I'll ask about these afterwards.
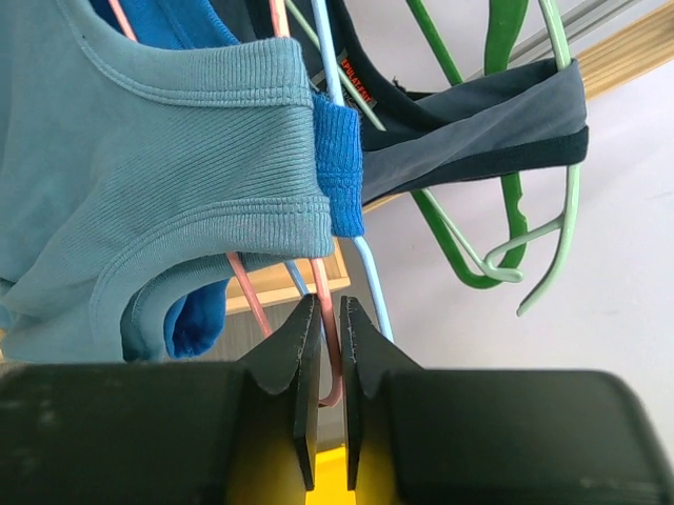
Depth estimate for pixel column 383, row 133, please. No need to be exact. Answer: From where the picture was taken, pixel column 383, row 133 is about 26cm away.
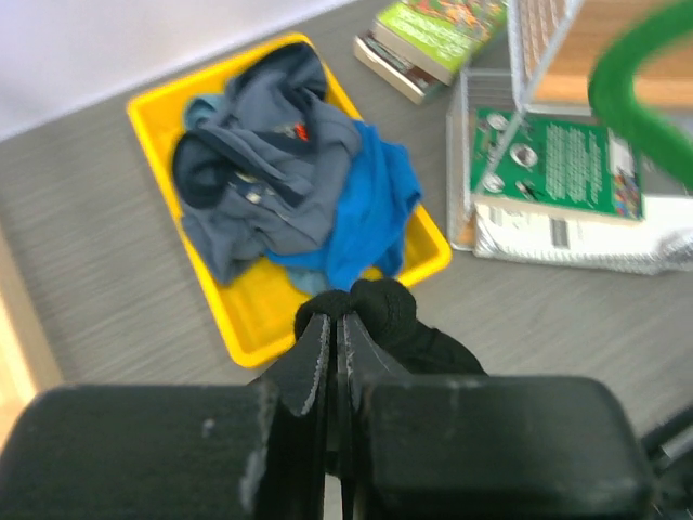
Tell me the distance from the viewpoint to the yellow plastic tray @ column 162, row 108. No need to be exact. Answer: The yellow plastic tray @ column 162, row 108 lies at roughly 54cm from the camera.
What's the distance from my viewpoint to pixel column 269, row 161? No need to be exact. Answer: The photo places pixel column 269, row 161 at a depth of 42cm.
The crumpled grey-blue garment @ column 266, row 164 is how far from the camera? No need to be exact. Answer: The depth of the crumpled grey-blue garment @ column 266, row 164 is 42cm.
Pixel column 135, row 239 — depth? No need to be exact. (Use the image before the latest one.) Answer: Looking through the camera, pixel column 135, row 239 is about 16cm away.
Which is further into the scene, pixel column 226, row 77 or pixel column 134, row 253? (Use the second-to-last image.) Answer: Depth comparison of pixel column 226, row 77 and pixel column 134, row 253: the farther is pixel column 134, row 253.
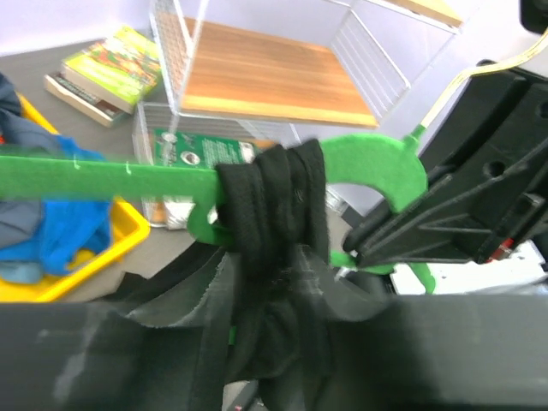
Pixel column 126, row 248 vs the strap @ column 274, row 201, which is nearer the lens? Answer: Comparing pixel column 126, row 248 and the strap @ column 274, row 201, the smaller distance from the camera belongs to the strap @ column 274, row 201.
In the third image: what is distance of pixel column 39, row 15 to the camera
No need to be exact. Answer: Relative to the camera, pixel column 39, row 15 sits at a depth of 62cm.
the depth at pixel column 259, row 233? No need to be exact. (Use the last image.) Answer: Pixel column 259, row 233 is at a depth of 12cm.
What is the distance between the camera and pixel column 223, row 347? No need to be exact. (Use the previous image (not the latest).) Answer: Measured from the camera, pixel column 223, row 347 is 48cm away.
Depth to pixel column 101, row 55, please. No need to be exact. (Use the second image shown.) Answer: The z-distance from the camera to pixel column 101, row 55 is 57cm.
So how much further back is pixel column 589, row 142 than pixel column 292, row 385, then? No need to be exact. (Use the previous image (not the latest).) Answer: The depth offset of pixel column 589, row 142 relative to pixel column 292, row 385 is 43cm.
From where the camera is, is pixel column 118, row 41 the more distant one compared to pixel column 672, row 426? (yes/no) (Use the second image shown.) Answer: yes
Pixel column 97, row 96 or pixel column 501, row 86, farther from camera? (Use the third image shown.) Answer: Comparing pixel column 501, row 86 and pixel column 97, row 96, the more distant object is pixel column 97, row 96.
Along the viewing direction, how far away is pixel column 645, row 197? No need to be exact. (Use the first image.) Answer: The range from the camera to pixel column 645, row 197 is 51cm.
